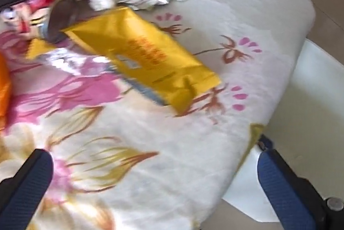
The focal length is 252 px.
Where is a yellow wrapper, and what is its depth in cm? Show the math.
Location: (148, 53)
Endpoints: (91, 18), (202, 95)
Size in the image = √((202 - 91)² + (95 - 18)²) = 135 px
Physical size ≈ 11.7 cm
Distance = focal length × physical size / size in the image = 252 × 11.7 / 135 = 21.8 cm
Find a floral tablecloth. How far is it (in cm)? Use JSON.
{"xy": [124, 151], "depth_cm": 17.5}
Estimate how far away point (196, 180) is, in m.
0.17
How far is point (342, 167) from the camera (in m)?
0.32
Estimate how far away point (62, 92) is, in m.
0.20
